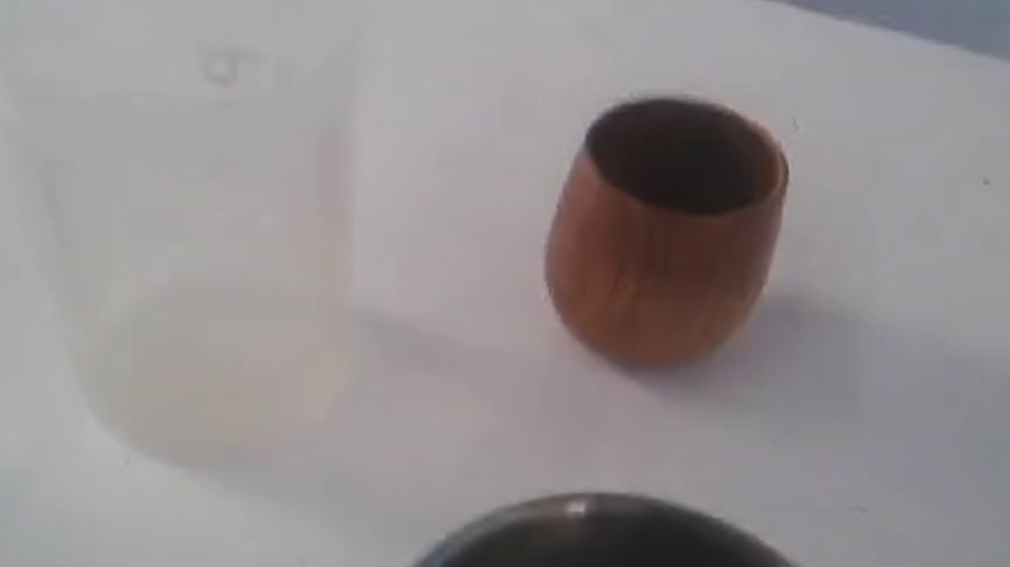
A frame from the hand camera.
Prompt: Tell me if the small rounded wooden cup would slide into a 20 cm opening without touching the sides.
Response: yes

